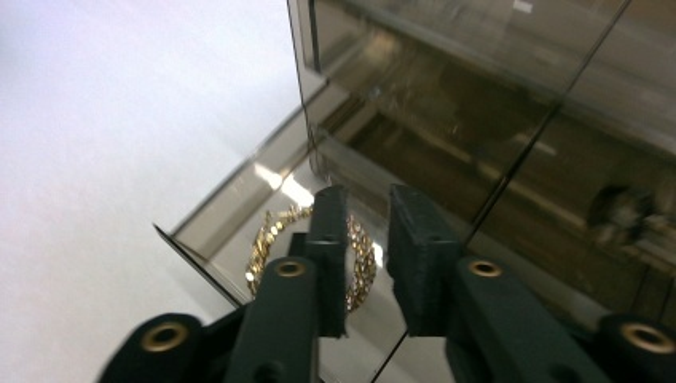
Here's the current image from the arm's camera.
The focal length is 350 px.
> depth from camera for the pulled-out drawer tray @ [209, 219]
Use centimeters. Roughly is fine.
12
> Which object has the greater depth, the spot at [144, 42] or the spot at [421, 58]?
spot at [144, 42]
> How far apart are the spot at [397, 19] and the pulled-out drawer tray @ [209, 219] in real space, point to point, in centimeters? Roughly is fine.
8
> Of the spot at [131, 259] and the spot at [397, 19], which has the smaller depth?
spot at [397, 19]
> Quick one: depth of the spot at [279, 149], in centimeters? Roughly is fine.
13
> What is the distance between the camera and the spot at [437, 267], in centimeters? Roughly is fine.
7
